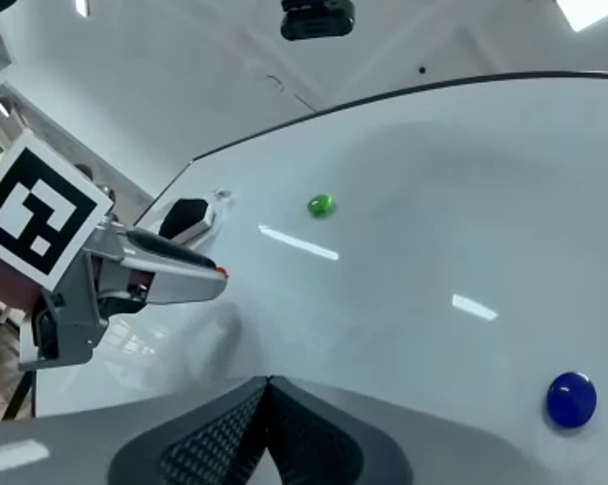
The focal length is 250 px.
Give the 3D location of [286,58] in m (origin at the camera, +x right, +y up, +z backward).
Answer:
(-0.135, 1.947, -2.301)

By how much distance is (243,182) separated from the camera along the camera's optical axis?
460 mm

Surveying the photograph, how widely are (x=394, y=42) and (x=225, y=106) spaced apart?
2.091m

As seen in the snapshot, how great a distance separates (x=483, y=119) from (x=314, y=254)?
0.884 feet

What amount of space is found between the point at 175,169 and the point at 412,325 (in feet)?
12.812

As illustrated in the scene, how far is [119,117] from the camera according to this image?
288.3cm

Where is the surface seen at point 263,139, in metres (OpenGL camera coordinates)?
(-0.096, 0.257, -0.588)

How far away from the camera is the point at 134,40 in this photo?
2303mm

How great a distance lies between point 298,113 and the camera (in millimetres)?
2680

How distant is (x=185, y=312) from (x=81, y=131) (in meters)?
3.979

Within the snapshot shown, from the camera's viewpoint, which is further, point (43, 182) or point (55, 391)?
point (55, 391)

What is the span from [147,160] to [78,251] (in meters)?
3.798

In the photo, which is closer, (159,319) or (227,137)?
(159,319)

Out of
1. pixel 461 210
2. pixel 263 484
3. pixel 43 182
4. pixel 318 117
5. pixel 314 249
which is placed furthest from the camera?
pixel 318 117

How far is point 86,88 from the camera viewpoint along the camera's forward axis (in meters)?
2.549

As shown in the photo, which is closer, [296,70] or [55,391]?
[55,391]

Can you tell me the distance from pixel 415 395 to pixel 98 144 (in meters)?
4.070

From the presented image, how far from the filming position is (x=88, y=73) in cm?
242.4

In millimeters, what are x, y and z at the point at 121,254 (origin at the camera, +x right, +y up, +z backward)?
(-121, -8, -139)

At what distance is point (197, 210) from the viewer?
0.402 m

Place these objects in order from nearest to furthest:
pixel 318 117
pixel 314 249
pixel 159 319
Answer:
pixel 314 249 < pixel 159 319 < pixel 318 117

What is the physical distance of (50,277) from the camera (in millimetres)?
94

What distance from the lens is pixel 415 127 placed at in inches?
12.42
